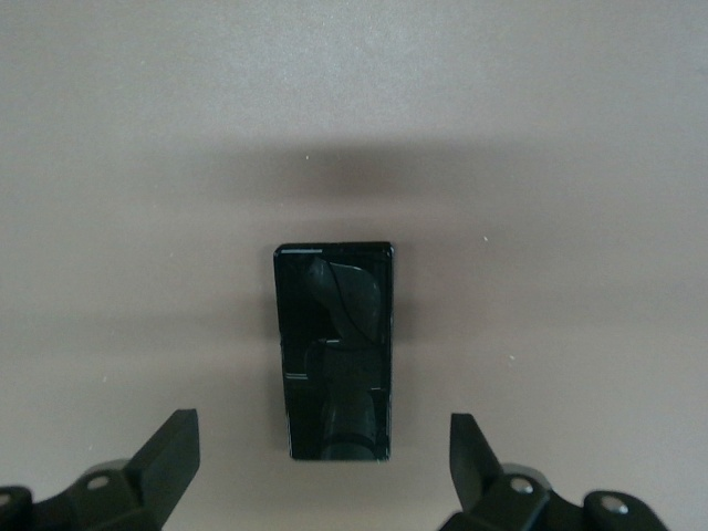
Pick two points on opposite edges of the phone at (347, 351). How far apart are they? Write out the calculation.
Real size ≈ 7.0 cm
Edges: (281, 351), (392, 351)
Size in pixels = 392 - 281 = 111 px
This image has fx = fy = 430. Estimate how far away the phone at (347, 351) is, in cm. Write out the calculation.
Depth = focal length * real size / size in pixels = 430 * 7.0 / 111 = 27.1 cm
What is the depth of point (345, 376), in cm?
27.6
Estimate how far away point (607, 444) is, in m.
0.312
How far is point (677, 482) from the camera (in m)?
0.325
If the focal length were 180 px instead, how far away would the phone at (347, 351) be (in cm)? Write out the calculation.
Depth = focal length * real size / size in pixels = 180 * 7.0 / 111 = 11.4 cm
